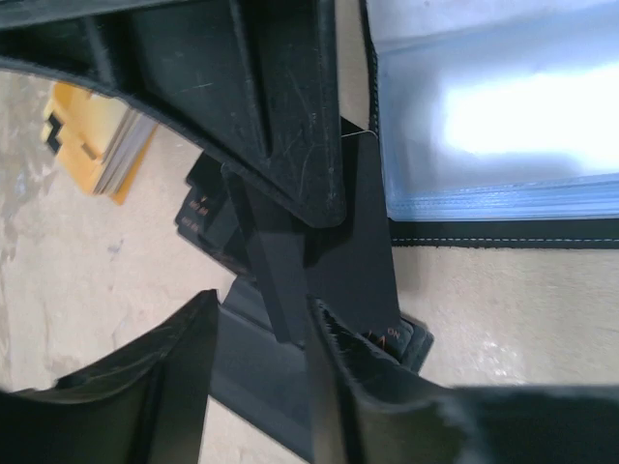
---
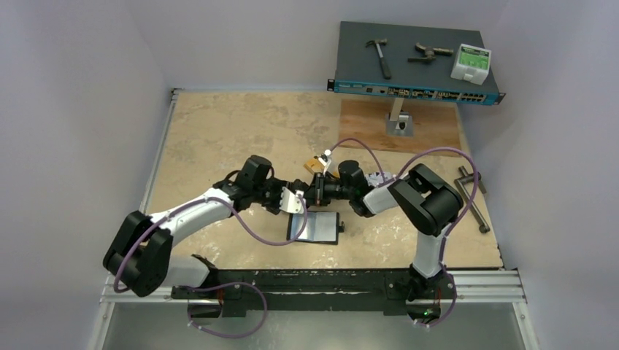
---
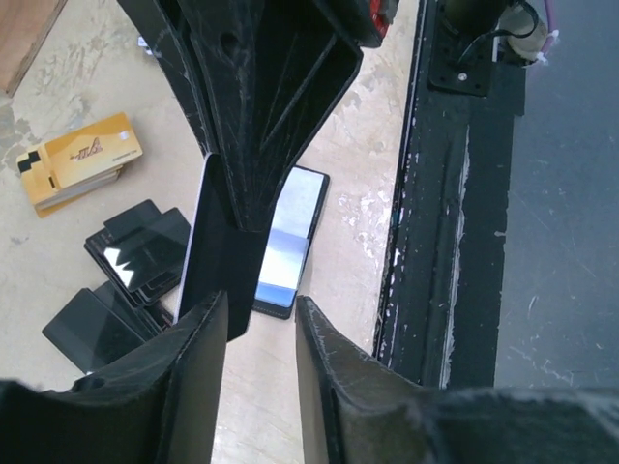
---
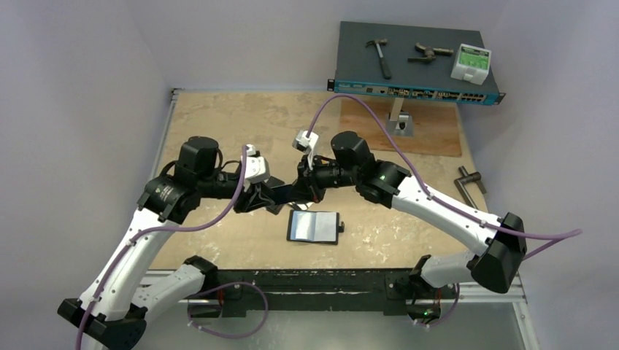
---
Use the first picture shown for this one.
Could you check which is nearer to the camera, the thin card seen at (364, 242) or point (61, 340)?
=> thin card seen at (364, 242)
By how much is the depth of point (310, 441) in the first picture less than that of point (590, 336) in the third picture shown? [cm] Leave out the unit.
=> 22.2
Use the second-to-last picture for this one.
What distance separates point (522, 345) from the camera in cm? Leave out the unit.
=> 41.5
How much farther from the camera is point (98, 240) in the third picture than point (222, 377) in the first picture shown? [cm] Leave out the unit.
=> 16.7
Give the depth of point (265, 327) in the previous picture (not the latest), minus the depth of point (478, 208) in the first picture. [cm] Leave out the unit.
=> 23.3
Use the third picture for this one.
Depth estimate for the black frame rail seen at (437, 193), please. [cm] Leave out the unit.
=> 45.3
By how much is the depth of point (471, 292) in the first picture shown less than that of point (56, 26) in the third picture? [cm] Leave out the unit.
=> 28.3
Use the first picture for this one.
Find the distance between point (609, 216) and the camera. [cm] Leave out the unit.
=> 15.2
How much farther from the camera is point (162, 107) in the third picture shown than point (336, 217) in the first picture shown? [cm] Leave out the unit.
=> 30.8
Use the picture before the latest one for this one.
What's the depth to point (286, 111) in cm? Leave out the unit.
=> 14.4
